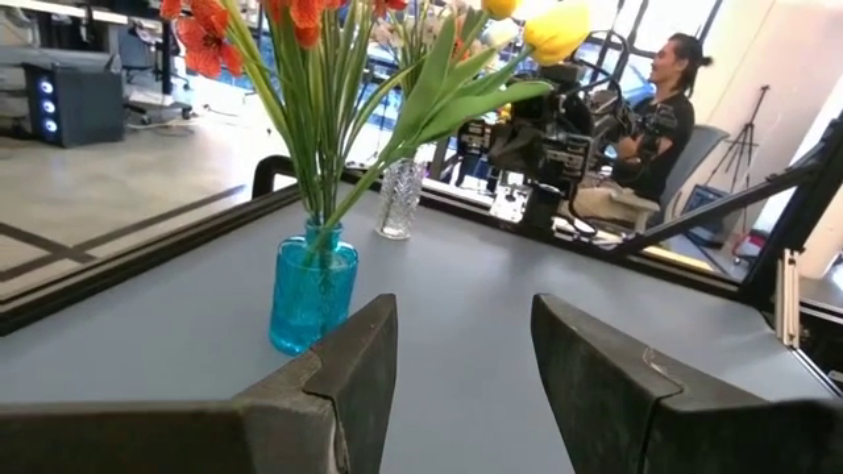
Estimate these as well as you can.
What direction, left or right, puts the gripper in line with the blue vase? left
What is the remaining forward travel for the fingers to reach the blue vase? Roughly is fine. 0.20 metres
